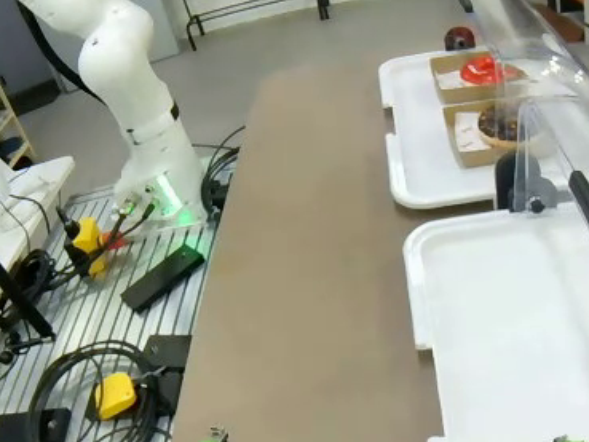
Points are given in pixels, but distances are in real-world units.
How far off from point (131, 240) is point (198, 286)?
219 mm

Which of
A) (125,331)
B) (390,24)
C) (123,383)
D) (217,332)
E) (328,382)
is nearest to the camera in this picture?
(328,382)

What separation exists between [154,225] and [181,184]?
0.095 m

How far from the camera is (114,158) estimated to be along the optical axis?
3.142 m

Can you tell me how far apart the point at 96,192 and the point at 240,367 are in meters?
0.857

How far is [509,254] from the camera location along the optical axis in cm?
60.5

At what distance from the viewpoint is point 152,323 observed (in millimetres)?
916

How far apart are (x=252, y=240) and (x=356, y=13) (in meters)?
3.564

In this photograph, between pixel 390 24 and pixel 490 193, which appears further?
pixel 390 24

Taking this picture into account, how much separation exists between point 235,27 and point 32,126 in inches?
67.14

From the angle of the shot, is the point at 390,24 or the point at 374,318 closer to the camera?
the point at 374,318

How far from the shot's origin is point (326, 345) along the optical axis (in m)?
0.589

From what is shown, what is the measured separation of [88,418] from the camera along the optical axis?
0.778 metres

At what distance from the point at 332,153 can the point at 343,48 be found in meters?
2.796

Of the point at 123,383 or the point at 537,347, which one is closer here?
the point at 537,347

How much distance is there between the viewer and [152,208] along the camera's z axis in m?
1.089

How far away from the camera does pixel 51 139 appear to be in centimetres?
368.4

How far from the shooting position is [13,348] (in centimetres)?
86.0

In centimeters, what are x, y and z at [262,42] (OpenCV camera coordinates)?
(-24.1, -125.1, 394.0)

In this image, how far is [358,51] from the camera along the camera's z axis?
3391 millimetres

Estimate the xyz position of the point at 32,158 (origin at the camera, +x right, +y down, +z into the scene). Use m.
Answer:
(-1.678, -0.431, 3.463)

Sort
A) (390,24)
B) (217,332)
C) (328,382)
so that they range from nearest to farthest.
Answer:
1. (328,382)
2. (217,332)
3. (390,24)

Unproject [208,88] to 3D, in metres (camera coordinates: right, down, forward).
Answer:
(-0.541, -0.823, 3.522)
